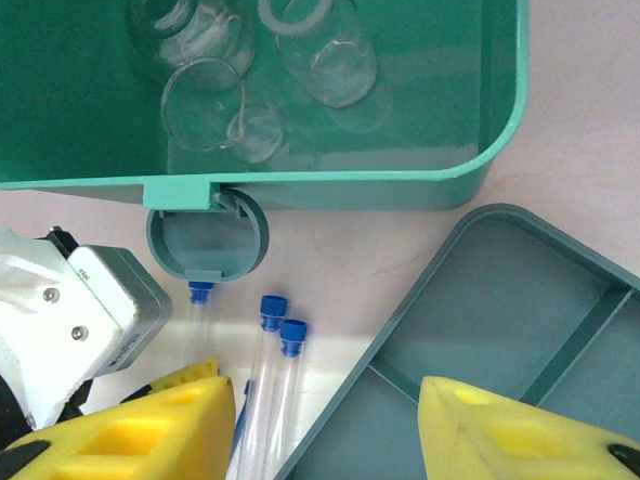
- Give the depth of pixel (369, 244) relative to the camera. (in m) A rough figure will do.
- Somewhere near 0.25 m.
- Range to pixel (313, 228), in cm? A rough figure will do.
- 26 cm from the camera.
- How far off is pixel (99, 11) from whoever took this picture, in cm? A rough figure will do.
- Estimated at 24 cm.
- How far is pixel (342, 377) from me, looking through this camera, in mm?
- It's 250 mm away.
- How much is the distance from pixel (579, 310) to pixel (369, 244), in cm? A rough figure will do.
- The distance is about 11 cm.
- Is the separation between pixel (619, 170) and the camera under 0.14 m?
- no
